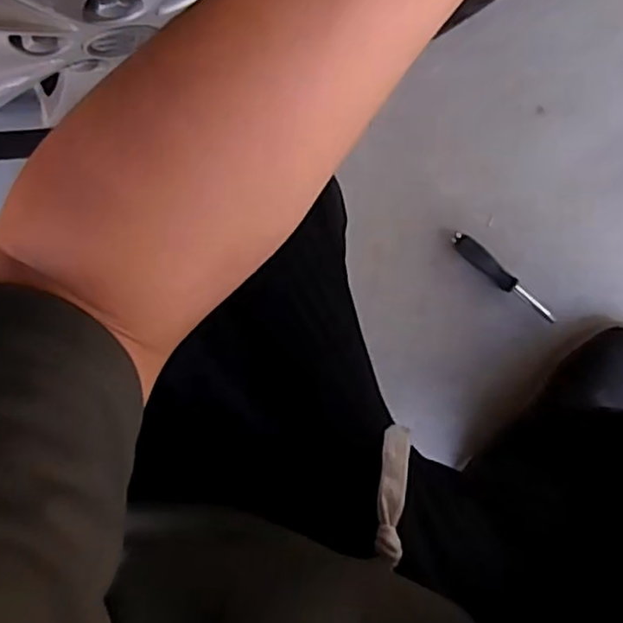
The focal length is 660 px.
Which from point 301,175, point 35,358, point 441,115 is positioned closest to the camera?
point 35,358

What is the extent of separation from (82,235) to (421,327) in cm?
64.1

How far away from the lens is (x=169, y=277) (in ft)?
0.79

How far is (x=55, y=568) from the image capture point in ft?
0.58

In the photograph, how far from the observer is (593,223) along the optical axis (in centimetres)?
83.8

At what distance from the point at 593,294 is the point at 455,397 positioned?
202mm

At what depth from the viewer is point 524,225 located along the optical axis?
83.6cm

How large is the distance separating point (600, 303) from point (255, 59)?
0.70m

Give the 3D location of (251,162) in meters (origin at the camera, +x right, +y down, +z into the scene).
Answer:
(-0.022, -0.053, 0.229)

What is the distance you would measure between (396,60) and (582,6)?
0.71 meters

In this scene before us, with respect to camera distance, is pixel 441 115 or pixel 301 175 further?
pixel 441 115

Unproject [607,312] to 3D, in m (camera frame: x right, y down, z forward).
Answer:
(0.339, -0.005, 0.820)

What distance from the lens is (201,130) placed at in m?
0.22

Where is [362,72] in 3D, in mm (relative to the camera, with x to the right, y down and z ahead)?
(17, -83, 225)

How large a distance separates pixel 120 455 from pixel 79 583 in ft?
0.16

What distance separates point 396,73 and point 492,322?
0.62 m

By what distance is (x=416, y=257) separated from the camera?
0.83m

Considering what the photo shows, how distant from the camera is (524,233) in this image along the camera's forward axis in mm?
834

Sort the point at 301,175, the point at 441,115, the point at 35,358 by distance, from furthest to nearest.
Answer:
the point at 441,115 → the point at 301,175 → the point at 35,358

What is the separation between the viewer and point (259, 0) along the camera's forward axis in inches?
8.49

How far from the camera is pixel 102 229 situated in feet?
0.75
